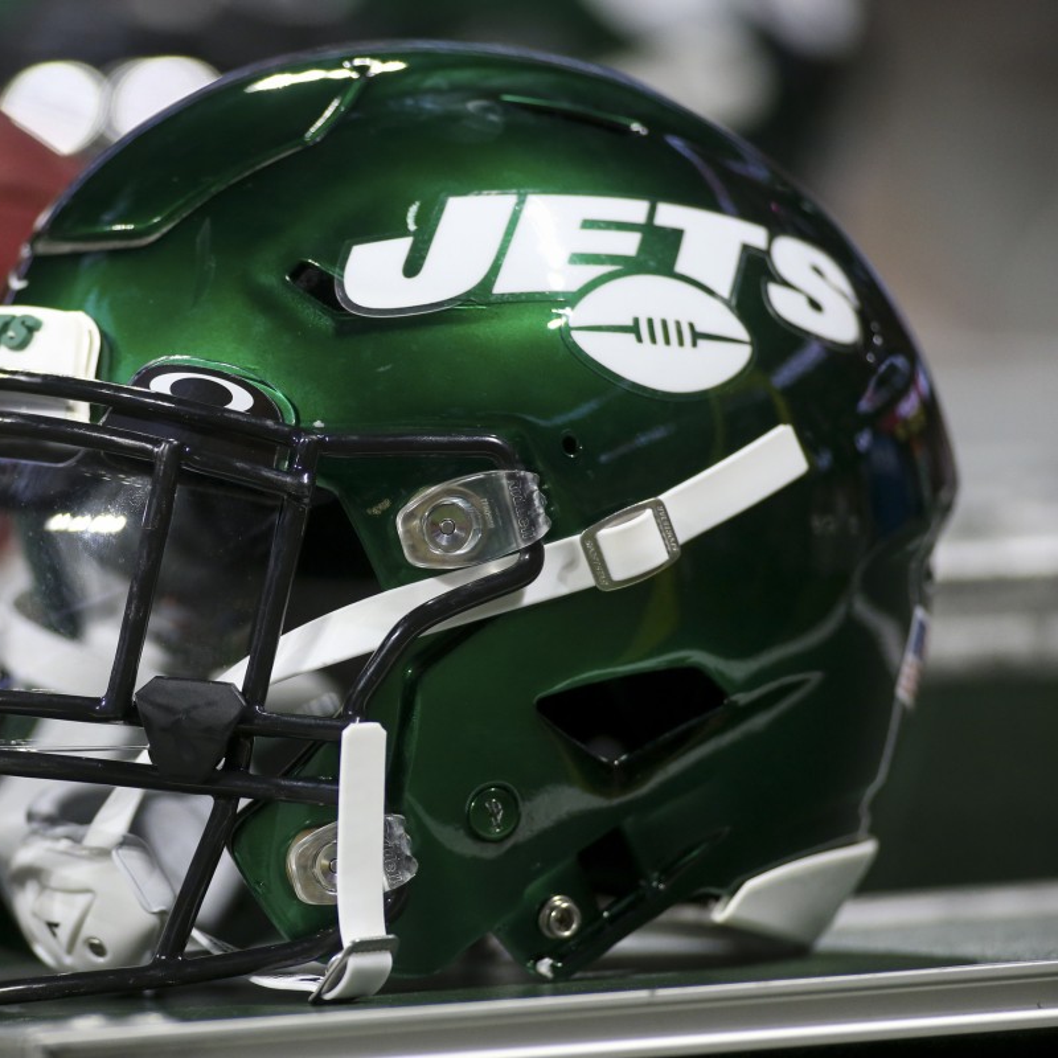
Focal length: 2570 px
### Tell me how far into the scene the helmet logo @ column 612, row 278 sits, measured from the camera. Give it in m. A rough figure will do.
approx. 0.64 m

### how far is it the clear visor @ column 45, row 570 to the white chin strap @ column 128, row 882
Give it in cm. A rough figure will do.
approx. 8 cm

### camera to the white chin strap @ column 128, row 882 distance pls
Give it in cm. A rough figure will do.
approx. 64 cm

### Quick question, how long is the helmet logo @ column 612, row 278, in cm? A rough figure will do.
approx. 13 cm

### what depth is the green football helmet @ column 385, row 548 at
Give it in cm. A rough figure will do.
approx. 62 cm

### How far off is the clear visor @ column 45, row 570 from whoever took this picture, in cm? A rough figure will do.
approx. 64 cm

